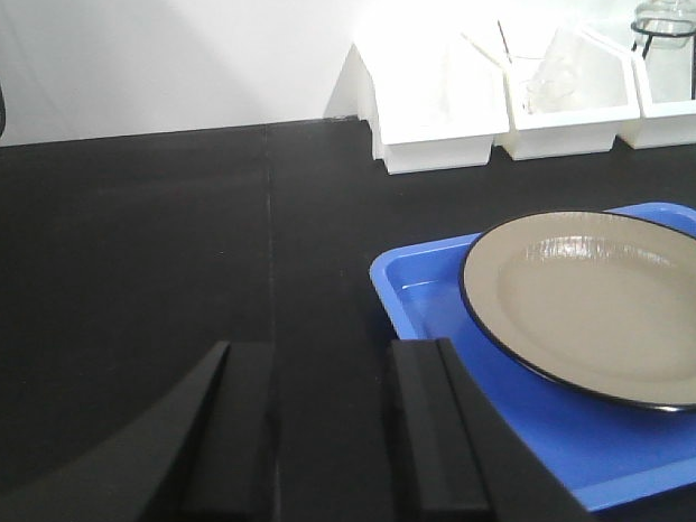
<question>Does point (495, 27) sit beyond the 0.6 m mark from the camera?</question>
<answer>yep</answer>
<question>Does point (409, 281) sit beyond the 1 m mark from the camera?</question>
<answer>nope</answer>
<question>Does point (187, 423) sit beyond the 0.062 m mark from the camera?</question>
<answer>yep</answer>
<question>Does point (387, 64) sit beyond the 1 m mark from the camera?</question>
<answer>nope</answer>
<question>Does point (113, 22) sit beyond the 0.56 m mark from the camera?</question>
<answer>yep</answer>
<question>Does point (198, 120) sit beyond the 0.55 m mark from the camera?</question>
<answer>yep</answer>
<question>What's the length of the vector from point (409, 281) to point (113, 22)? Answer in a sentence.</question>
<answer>That's roughly 0.537 m.</answer>
